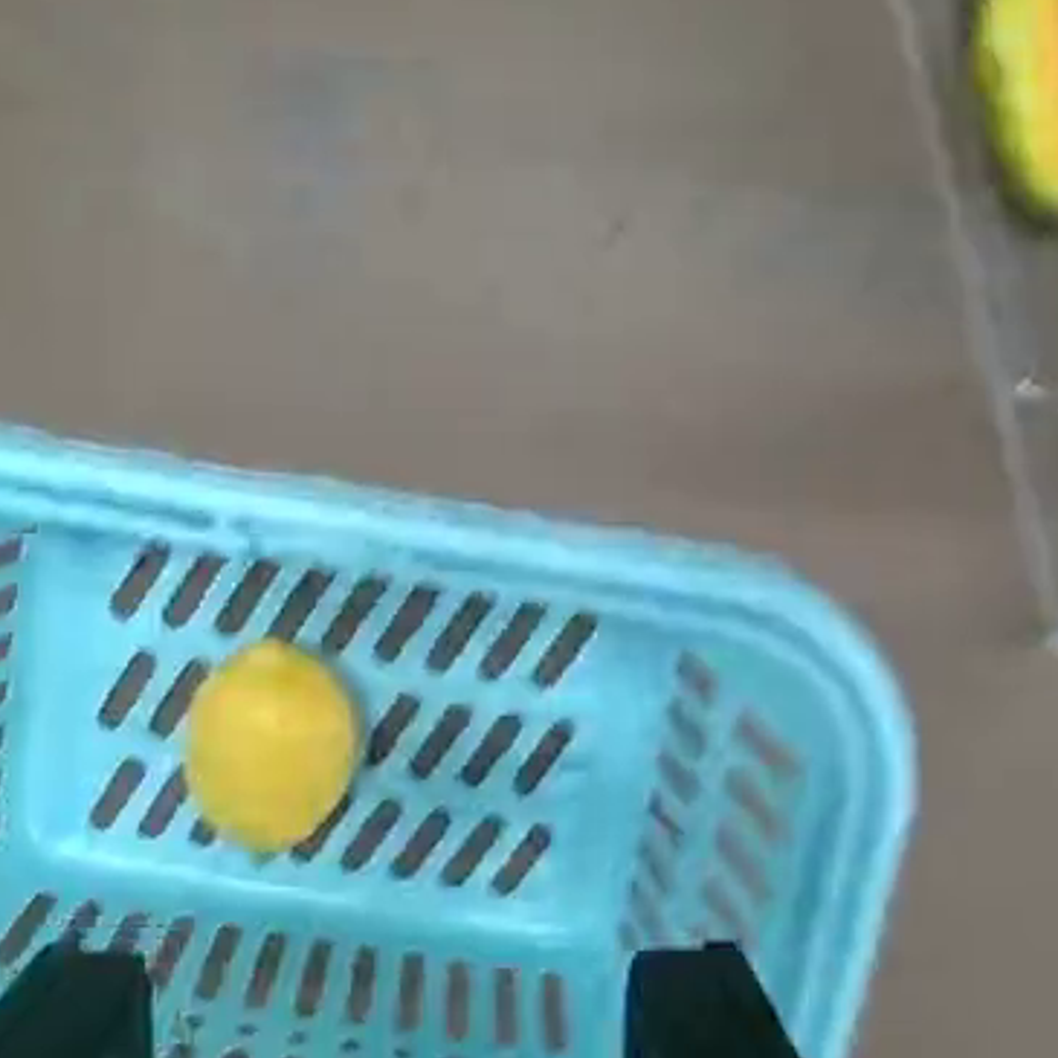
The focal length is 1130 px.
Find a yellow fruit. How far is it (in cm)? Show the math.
Location: (273, 731)
Opposite edges: (201, 813), (334, 679)
Size in the image = sqrt((334 - 201)**2 + (813 - 679)**2) = 189 px
Physical size ~ 7.2 cm
Distance = focal length * physical size / size in the image = 1130 * 7.2 / 189 = 43.0 cm
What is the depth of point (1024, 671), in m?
0.460
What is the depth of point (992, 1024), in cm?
49.4
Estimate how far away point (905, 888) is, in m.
0.481
